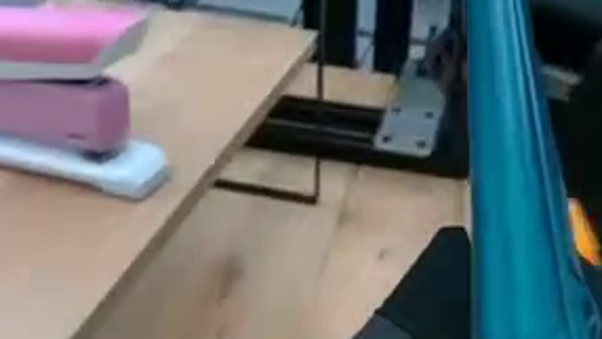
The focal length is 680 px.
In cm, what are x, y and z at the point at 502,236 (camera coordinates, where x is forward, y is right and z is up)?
(7.6, 2.3, -0.8)

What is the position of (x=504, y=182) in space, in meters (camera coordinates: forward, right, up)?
(0.081, 0.025, -0.002)

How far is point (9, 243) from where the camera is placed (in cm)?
31.5

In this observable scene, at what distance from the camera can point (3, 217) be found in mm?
330

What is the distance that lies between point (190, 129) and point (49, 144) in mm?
73

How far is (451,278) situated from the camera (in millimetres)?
84

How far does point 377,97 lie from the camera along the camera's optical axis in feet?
2.46

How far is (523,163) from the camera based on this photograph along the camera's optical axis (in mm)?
82

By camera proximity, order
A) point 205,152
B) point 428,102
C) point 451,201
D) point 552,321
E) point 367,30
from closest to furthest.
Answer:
point 552,321
point 205,152
point 451,201
point 428,102
point 367,30

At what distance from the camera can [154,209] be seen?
33.3cm

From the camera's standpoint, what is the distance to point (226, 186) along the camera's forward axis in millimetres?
615

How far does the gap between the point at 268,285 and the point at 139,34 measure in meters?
0.24

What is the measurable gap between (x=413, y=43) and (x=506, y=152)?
94.1cm

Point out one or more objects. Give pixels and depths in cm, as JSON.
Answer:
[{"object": "pink stapler", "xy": [1, 87], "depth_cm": 34.3}]

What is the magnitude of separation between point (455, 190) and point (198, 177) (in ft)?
1.00

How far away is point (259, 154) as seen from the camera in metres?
0.66

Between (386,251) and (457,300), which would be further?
(386,251)

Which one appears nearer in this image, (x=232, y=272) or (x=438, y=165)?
(x=232, y=272)
